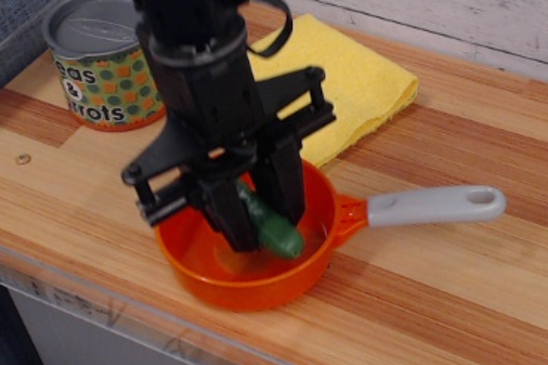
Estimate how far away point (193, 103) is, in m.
0.371
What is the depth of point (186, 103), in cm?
38.0
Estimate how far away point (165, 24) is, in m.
0.351
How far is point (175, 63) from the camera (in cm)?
35.3
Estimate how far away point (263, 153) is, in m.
0.412
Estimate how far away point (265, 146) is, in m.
0.410
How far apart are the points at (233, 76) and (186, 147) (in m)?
0.038
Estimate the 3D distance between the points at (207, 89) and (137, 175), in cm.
4.7
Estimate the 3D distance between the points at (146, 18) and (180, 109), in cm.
4.1
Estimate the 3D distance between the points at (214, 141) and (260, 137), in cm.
3.4
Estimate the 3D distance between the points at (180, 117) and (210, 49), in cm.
5.5
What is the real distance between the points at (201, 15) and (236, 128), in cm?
5.8
